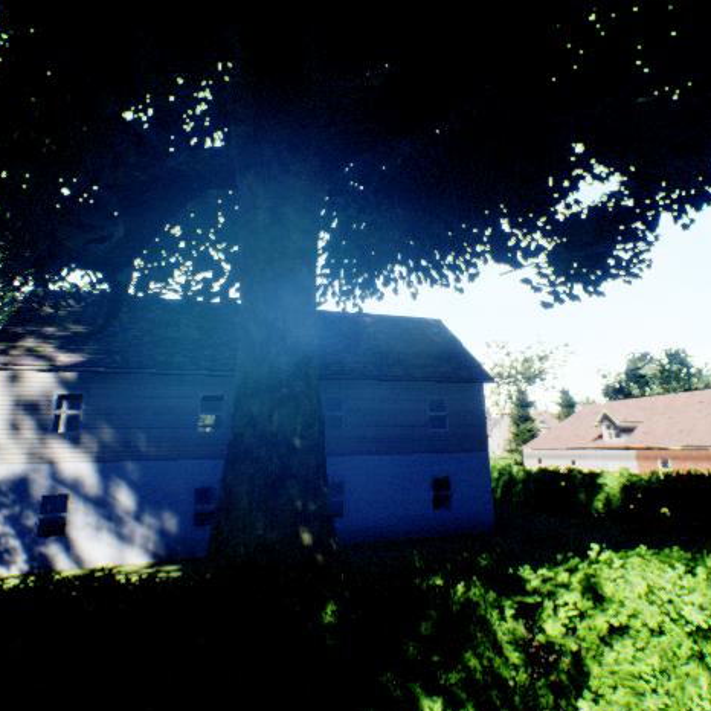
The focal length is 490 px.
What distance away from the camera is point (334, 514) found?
98.5 ft

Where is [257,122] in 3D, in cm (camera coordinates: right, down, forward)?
(-182, -436, 885)

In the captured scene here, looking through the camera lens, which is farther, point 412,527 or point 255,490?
point 412,527

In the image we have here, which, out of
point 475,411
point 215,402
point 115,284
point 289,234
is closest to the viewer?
point 289,234

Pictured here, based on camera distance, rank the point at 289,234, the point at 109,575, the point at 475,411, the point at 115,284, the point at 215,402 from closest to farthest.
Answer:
the point at 109,575
the point at 289,234
the point at 115,284
the point at 475,411
the point at 215,402

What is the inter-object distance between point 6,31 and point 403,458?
19.1 m

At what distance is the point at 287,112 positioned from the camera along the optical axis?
8.65 metres

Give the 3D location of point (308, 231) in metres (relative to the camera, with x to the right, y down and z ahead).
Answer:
(-0.89, -2.43, 9.32)

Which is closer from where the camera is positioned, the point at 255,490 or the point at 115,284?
the point at 255,490

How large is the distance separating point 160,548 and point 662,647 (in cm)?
1713

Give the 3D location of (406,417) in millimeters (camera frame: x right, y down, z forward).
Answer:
(2370, 2730, 22467)

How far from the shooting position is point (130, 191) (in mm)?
11508

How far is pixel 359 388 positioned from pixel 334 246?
28.0 feet

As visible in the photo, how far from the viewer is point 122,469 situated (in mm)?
18773

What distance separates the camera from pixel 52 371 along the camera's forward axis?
1856 centimetres

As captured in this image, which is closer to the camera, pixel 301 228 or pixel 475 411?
pixel 301 228

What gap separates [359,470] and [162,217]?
1338 cm

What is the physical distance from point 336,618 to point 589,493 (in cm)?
2572

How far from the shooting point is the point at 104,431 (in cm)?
1880

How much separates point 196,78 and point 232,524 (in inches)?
416

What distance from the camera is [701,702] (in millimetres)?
5510

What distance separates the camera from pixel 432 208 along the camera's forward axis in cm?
1354

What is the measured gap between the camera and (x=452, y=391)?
76.8 ft
